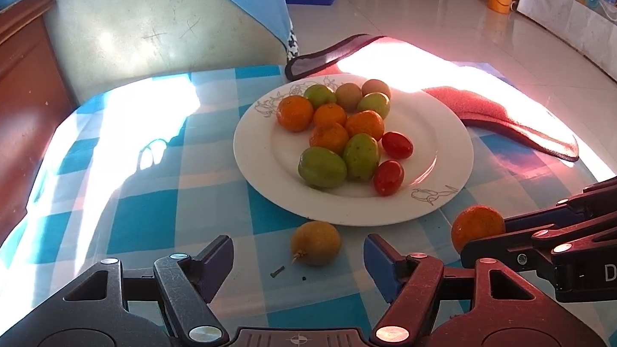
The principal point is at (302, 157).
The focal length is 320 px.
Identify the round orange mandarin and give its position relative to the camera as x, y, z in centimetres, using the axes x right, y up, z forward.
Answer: (9.3, -3.3, 14.7)
